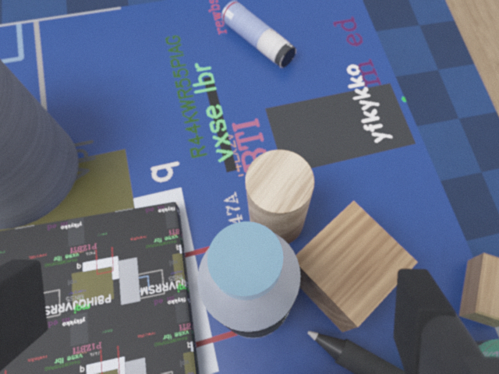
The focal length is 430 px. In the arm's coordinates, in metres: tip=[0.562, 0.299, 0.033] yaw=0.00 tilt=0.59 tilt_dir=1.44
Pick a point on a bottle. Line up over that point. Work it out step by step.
Bottle: pixel (249, 276)
Where the gripper would land: (237, 321)
Error right in the image ~ 0.005 m
Error up in the image ~ 0.015 m
Image right, in the arm's axes = (cos(yaw), sin(yaw)) = (cos(0.00), sin(0.00)) = (1.000, 0.000)
Image up, in the arm's axes = (-sin(yaw), cos(yaw)) = (0.000, 1.000)
Move = error right * image right + error up * image up = 0.005 * (1.000, 0.000) + 0.015 * (0.000, 1.000) = (0.005, 0.015) m
New position = tip + move = (0.562, 0.299) + (0.005, 0.015) = (0.567, 0.314) m
Distance to move = sqrt(0.005**2 + 0.015**2) = 0.016 m
Lined up before moving (within 0.02 m)? 0.016 < 0.02, so yes
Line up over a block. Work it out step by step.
Block: pixel (490, 291)
Where the gripper would land: (237, 321)
Error right in the image ~ 0.161 m
Error up in the image ~ 0.031 m
Image right, in the arm's axes = (cos(yaw), sin(yaw)) = (cos(0.00), sin(0.00)) = (1.000, 0.000)
Image up, in the arm's axes = (-sin(yaw), cos(yaw)) = (0.000, 1.000)
Move = error right * image right + error up * image up = 0.161 * (1.000, 0.000) + 0.031 * (0.000, 1.000) = (0.161, 0.031) m
New position = tip + move = (0.562, 0.299) + (0.161, 0.031) = (0.723, 0.330) m
Distance to move = sqrt(0.161**2 + 0.031**2) = 0.164 m
Lined up before moving (within 0.02 m)? 0.164 >= 0.02, so no
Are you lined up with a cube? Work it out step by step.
Cube: pixel (351, 267)
Where the gripper would land: (237, 321)
Error right in the image ~ 0.062 m
Error up in the image ~ 0.037 m
Image right, in the arm's axes = (cos(yaw), sin(yaw)) = (cos(0.00), sin(0.00)) = (1.000, 0.000)
Image up, in the arm's axes = (-sin(yaw), cos(yaw)) = (0.000, 1.000)
Move = error right * image right + error up * image up = 0.062 * (1.000, 0.000) + 0.037 * (0.000, 1.000) = (0.062, 0.037) m
New position = tip + move = (0.562, 0.299) + (0.062, 0.037) = (0.624, 0.336) m
Distance to move = sqrt(0.062**2 + 0.037**2) = 0.072 m
Lined up (within 0.02 m)? 0.072 >= 0.02, so no
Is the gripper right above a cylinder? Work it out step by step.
Cylinder: pixel (279, 192)
Where the gripper would land: (237, 321)
Error right in the image ~ 0.016 m
Error up in the image ~ 0.074 m
Image right, in the arm's axes = (cos(yaw), sin(yaw)) = (cos(0.00), sin(0.00)) = (1.000, 0.000)
Image up, in the arm's axes = (-sin(yaw), cos(yaw)) = (0.000, 1.000)
Move = error right * image right + error up * image up = 0.016 * (1.000, 0.000) + 0.074 * (0.000, 1.000) = (0.016, 0.074) m
New position = tip + move = (0.562, 0.299) + (0.016, 0.074) = (0.578, 0.373) m
Distance to move = sqrt(0.016**2 + 0.074**2) = 0.076 m
Lined up (within 0.02 m)? 0.076 >= 0.02, so no
